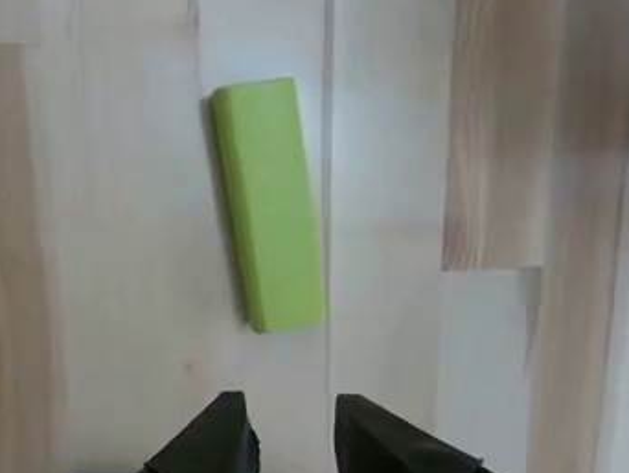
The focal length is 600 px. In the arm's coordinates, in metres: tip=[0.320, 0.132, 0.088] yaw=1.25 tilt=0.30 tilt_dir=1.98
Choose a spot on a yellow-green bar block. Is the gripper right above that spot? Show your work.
Yellow-green bar block: at (254, 107)
Where the gripper would land: (211, 325)
Gap right in the image ≈ 0.010 m
Gap up in the image ≈ 0.068 m
Image right, in the arm's axes = (cos(yaw), sin(yaw)) = (cos(1.25), sin(1.25)) = (0.315, 0.949)
Image up, in the arm's axes = (-sin(yaw), cos(yaw)) = (-0.949, 0.315)
Move = gap right × image right + gap up × image up = 0.010 × (0.315, 0.949) + 0.068 × (-0.949, 0.315) = (-0.061, 0.031) m
Target = tip + move = (0.320, 0.132) + (-0.061, 0.031) = (0.259, 0.163) m
Distance to move = √((-0.061)² + 0.031²) = 0.068 m
Lined up (within 0.02 m)? 0.068 ≥ 0.02, so no
